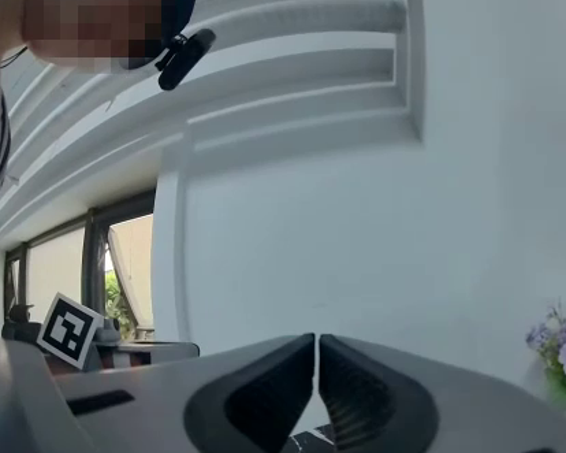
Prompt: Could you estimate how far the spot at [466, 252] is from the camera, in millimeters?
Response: 490

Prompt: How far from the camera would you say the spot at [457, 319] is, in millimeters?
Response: 472

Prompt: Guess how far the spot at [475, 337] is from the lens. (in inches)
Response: 17.1

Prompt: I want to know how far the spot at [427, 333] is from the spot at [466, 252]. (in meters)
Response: 0.288

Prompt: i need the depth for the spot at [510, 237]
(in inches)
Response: 11.7

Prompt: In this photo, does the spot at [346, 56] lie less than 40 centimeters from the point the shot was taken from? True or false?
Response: False

